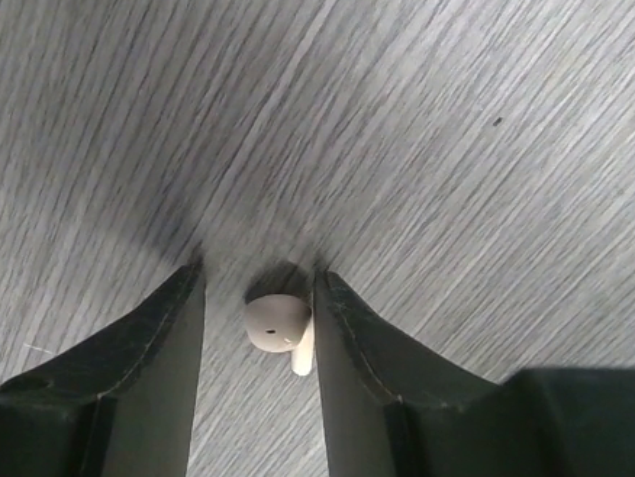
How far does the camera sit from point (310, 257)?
5.89 inches

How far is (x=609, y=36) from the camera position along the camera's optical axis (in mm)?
125

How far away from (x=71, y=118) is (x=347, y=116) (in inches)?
2.44

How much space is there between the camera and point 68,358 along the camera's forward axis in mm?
83

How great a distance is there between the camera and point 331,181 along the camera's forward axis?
13.8 cm

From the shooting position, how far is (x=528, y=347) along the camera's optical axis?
176 mm

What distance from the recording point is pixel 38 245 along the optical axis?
0.458ft

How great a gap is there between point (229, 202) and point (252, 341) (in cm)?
4.2

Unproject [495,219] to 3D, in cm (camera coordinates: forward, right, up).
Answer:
(14.8, 4.5, 0.5)

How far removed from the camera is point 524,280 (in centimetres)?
16.1

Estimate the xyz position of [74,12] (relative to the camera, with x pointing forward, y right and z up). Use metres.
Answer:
(0.110, -0.049, 0.046)

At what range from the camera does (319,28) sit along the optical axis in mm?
117

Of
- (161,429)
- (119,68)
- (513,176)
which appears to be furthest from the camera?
(513,176)

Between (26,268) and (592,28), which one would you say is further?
(26,268)

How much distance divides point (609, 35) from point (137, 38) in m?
0.100

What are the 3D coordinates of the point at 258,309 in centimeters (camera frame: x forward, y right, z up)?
(15.0, -1.6, -1.9)

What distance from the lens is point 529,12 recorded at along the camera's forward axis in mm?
120

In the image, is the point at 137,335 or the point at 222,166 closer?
the point at 137,335

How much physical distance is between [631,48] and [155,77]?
0.339 ft

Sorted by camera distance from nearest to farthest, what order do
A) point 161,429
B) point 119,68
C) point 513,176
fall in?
point 161,429 → point 119,68 → point 513,176

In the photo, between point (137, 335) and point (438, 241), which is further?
point (438, 241)

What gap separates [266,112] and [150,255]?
49 mm

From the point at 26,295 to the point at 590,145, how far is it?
148 millimetres
